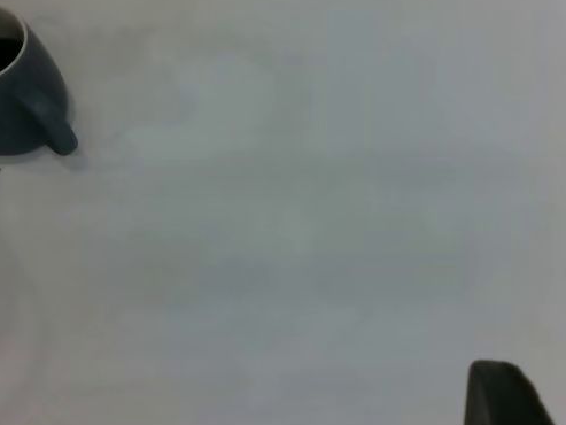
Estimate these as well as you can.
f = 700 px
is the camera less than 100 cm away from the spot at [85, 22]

Yes.

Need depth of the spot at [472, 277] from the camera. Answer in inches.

~20.2 in.

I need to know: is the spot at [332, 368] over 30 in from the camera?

No.

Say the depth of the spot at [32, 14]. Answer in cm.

~63.5 cm.

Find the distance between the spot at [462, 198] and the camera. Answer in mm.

~545 mm.

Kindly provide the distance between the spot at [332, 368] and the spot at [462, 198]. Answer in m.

~0.171 m.

